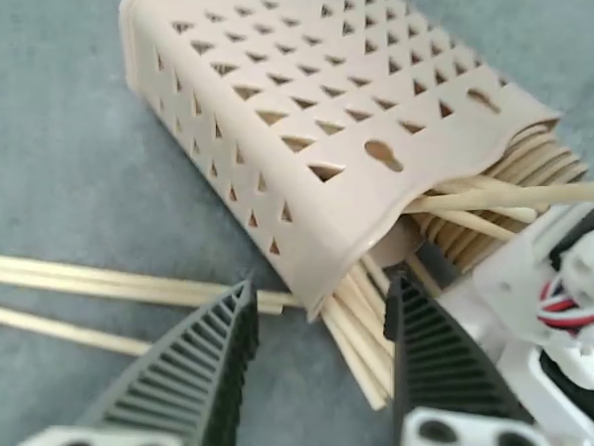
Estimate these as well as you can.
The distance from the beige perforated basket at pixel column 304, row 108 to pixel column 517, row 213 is 3.0 inches.
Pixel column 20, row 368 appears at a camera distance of 6.2 inches.
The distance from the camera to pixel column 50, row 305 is 6.5 inches.
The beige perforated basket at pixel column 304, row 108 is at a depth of 5.9 inches.
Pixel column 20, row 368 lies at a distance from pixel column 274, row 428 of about 3.7 inches.
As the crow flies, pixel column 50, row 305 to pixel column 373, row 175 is 4.9 inches.
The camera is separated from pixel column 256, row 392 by 7.0 inches.
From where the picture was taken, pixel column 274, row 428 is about 7.0 inches away.
